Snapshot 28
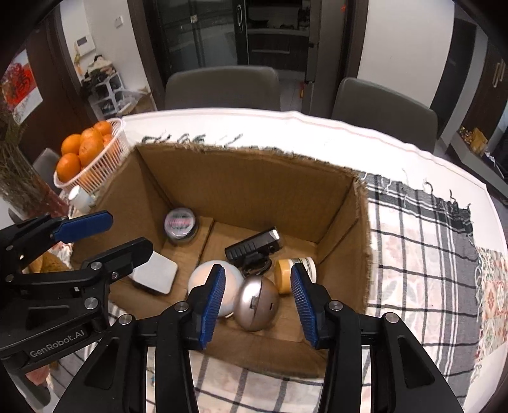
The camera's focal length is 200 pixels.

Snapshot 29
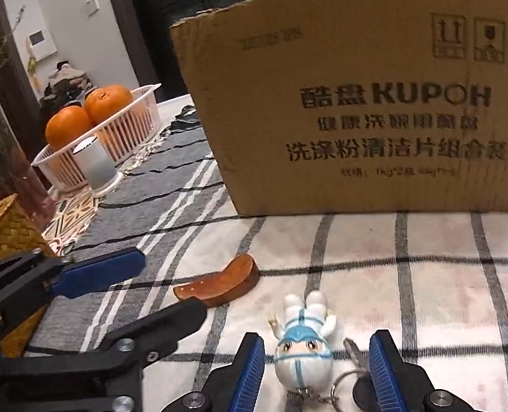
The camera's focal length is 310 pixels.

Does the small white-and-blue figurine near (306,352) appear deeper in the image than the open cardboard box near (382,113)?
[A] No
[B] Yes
[A]
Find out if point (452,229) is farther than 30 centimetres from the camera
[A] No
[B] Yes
[A]
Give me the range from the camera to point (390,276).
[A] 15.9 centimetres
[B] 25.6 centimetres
[A]
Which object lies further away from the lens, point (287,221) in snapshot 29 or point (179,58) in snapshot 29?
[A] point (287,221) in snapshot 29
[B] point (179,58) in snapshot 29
[A]
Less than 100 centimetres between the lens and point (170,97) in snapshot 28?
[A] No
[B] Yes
[B]
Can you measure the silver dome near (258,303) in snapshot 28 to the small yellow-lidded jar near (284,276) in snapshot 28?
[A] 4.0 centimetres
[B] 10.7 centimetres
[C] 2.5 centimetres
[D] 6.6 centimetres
[A]
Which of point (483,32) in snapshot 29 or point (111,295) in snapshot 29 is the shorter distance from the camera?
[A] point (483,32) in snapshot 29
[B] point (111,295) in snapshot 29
[A]
